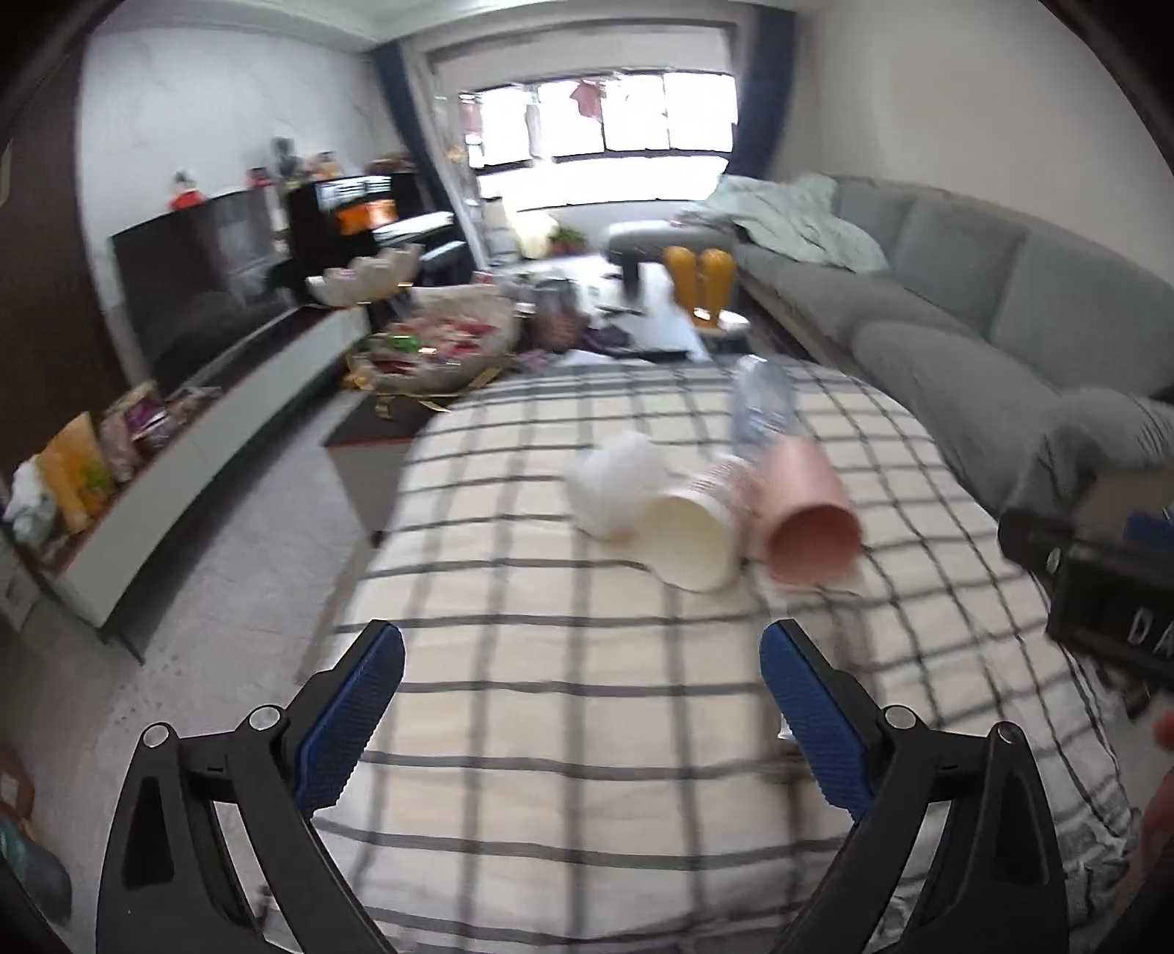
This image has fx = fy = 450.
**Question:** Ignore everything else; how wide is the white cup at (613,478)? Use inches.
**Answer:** Approximately 3.2 inches.

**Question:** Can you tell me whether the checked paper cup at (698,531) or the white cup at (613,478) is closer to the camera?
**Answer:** the checked paper cup

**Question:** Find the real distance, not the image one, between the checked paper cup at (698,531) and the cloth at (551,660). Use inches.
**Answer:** About 4.8 inches.

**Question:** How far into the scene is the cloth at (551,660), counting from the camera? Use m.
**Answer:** 0.268 metres from the camera.

